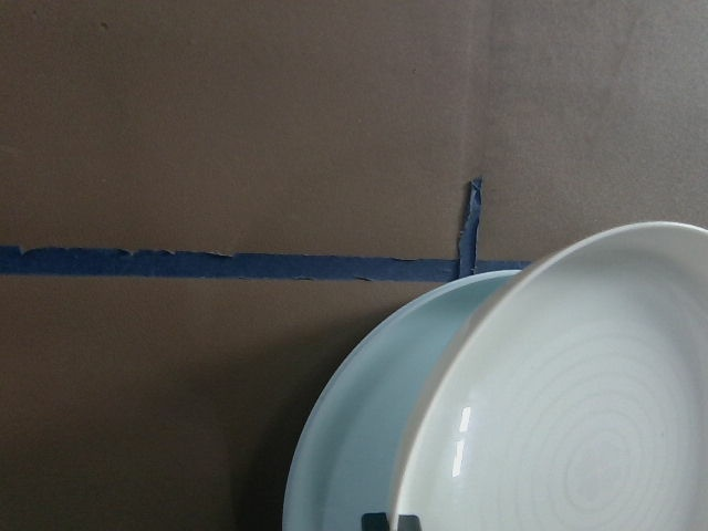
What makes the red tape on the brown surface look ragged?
The tape is blue rather than red, and its edges look torn.
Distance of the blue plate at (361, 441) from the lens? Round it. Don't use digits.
Twenty-one centimetres.
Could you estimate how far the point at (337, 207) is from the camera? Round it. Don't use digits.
Twenty-one centimetres.
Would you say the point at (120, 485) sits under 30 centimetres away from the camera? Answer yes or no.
Yes.
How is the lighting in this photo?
Dim, with shadow at the lower left
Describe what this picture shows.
A glossy white dish with faint concentric rings overlaps a pale blue one above a brown surface marked with strips of tape.
